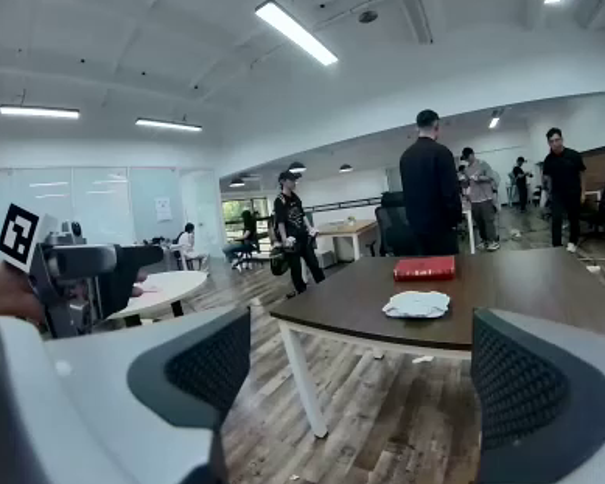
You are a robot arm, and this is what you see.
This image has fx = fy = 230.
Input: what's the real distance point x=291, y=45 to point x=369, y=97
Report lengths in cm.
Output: ~160.9 centimetres
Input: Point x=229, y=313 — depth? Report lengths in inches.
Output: ~3.4 inches
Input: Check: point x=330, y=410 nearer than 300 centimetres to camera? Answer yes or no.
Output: yes
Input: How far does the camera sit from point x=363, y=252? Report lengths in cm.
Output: ~307.6 centimetres
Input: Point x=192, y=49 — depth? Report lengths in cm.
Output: ~296.3 centimetres
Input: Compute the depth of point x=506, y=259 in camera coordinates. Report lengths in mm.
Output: ~897 millimetres
